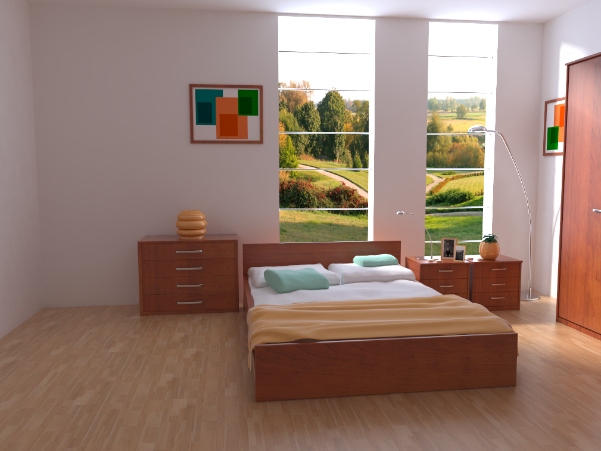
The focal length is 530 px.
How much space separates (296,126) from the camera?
6.89 meters

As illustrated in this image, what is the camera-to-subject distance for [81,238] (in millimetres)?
4644

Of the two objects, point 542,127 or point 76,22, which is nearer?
point 76,22

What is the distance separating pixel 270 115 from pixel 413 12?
1561 mm

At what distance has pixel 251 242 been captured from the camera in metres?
4.85

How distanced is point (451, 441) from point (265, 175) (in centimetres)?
304

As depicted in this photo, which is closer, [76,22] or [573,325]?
[573,325]

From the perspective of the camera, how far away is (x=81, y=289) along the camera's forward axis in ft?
15.4

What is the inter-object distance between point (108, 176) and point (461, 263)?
3.12 metres

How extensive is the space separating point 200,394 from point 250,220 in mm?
2234

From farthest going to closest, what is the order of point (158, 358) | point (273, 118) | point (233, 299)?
point (273, 118) → point (233, 299) → point (158, 358)

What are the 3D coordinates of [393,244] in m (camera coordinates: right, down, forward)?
(0.84, 0.17, 4.78)

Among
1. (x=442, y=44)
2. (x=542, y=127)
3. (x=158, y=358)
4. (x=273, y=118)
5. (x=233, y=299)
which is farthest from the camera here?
(x=442, y=44)

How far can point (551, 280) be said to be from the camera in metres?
5.00

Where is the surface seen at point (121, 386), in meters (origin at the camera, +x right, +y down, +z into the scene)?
(-0.98, 0.89, 2.91)

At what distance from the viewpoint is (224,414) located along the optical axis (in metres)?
2.56

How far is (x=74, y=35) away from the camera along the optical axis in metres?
4.48

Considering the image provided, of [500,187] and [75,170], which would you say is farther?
[500,187]

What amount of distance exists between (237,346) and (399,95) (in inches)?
109

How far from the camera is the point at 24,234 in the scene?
13.9 feet

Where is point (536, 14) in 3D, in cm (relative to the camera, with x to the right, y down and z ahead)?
(213, -190, 476)

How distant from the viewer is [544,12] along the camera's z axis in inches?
185

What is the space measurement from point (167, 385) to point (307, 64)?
4980 millimetres
